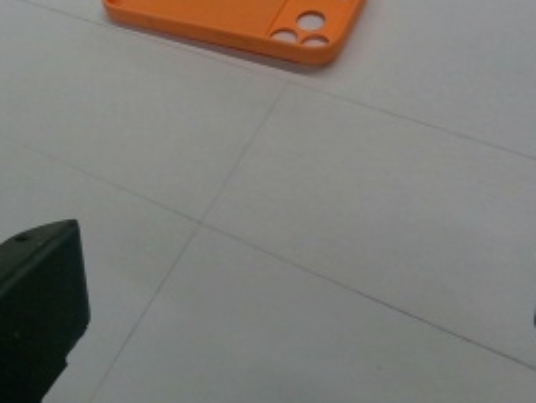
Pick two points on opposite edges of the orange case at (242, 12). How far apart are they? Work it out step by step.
True span ~ 15.0 cm
Opposite edges: (108, 12), (359, 12)
Span in the image = 359 - 108 = 251 px
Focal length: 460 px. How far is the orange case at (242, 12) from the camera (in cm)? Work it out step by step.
Distance = focal length * true span / span in the image = 460 * 15.0 / 251 = 27.5 cm
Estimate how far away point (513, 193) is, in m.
0.204
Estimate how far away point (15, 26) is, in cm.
29.1
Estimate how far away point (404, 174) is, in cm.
21.4
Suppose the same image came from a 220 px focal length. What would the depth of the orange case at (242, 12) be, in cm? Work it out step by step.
Distance = focal length * true span / span in the image = 220 * 15.0 / 251 = 13.1 cm
